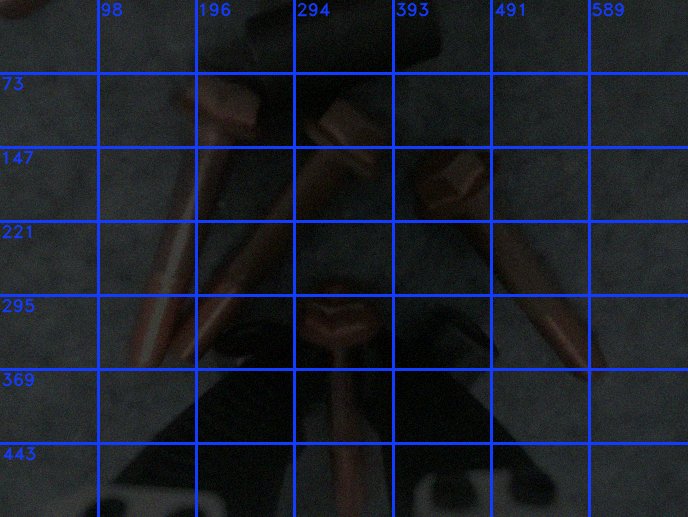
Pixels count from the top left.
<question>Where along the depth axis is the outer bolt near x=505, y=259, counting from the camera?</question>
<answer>I'd estimate 4.4 inches.</answer>
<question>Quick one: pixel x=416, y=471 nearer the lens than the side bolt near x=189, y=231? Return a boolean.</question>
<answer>True</answer>
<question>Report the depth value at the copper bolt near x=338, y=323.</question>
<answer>4.1 inches, roughly.</answer>
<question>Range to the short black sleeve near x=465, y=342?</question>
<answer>It's about 4.5 inches away.</answer>
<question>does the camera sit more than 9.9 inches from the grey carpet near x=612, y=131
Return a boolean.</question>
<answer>False</answer>
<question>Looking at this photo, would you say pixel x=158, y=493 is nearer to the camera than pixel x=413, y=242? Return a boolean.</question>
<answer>True</answer>
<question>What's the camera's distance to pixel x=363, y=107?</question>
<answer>Somewhere near 4.2 inches.</answer>
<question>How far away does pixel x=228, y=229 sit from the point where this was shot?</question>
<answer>Looks like 4.6 inches.</answer>
